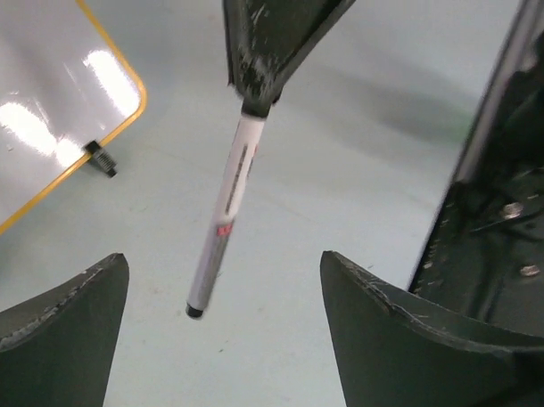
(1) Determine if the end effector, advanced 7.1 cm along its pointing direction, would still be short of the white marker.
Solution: no
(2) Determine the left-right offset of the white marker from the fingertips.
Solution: Looks like 1.1 cm right.
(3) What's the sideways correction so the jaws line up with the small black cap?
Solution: Looks like 1.4 cm left.
